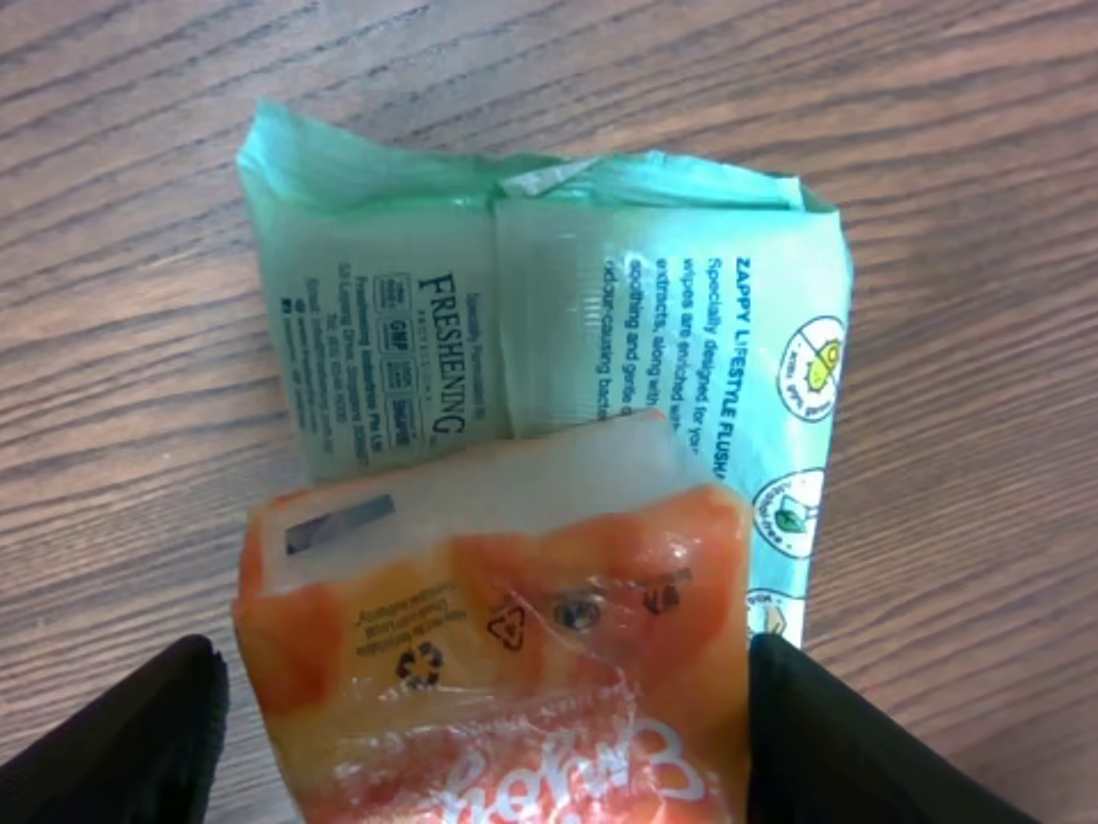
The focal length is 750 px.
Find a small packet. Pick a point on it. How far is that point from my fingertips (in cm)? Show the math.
Where the fingertips would meet: pixel (461, 677), depth ≈ 9.5 cm
Small packet: pixel (490, 616), depth ≈ 7.4 cm
Ahead = object depth - fingertip depth = 7.4 - 9.5 = -2.1 cm
Right of the fingertips ≈ 0.3 cm
Down from the fingertips ≈ -1.4 cm
Distance = √(ahead² + right² + down²) = √((-2.1)² + 0.3² + (-1.4)²) = 2.5 cm
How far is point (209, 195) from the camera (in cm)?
18.2
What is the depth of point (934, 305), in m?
0.212
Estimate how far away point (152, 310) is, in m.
0.188
